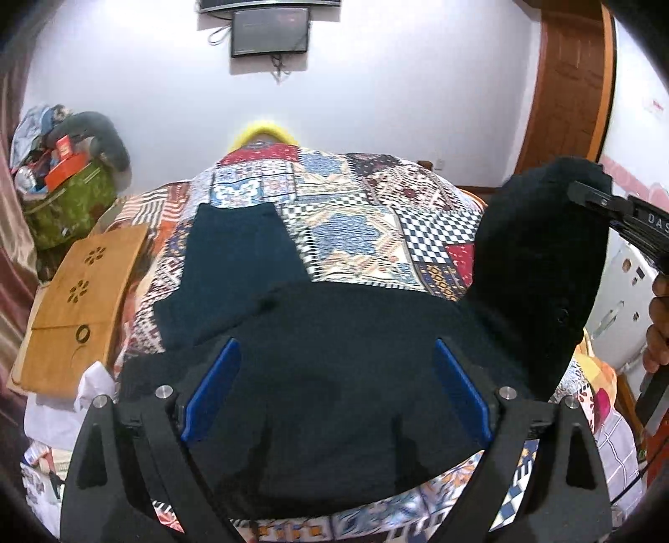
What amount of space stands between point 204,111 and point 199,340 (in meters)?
1.331

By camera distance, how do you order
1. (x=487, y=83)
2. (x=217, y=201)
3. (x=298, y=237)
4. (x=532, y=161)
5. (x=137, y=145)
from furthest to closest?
(x=532, y=161) → (x=487, y=83) → (x=137, y=145) → (x=217, y=201) → (x=298, y=237)

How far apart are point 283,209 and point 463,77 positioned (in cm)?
170.1

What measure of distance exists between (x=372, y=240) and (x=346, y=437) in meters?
0.316

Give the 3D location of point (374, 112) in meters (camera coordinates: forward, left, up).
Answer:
(1.355, -0.234, 0.969)

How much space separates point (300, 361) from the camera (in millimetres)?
221

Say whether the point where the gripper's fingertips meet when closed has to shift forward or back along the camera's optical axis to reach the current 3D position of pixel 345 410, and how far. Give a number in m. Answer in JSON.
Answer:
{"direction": "forward", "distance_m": 0.056}

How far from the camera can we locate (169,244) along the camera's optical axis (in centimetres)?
48.2

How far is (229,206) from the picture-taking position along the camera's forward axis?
22.65 inches

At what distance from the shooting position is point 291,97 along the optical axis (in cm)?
117.5

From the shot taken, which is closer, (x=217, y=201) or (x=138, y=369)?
(x=138, y=369)

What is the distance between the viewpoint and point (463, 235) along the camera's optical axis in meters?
0.495

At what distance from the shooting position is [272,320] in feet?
0.877

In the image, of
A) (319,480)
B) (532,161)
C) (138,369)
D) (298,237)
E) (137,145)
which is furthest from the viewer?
(532,161)

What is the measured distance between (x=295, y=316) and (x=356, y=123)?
4.852 ft

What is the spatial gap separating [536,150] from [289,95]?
1.992 m

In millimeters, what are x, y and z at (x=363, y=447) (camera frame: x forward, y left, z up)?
(161, -21, -135)

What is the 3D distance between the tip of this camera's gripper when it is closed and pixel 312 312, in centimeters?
13.9

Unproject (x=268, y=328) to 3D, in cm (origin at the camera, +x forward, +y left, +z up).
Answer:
(25.9, 7.0, -6.2)

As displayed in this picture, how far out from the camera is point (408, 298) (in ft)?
0.957

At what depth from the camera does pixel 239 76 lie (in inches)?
39.45

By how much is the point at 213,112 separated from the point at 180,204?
72.5cm

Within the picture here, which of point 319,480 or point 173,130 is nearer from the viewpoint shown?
point 319,480

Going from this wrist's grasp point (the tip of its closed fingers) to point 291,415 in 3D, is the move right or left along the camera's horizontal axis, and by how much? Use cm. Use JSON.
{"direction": "left", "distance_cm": 3.7}

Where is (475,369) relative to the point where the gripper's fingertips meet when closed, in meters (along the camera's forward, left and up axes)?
(-0.050, -0.052, -0.002)

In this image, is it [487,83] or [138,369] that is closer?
[138,369]

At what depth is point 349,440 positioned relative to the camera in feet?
0.545
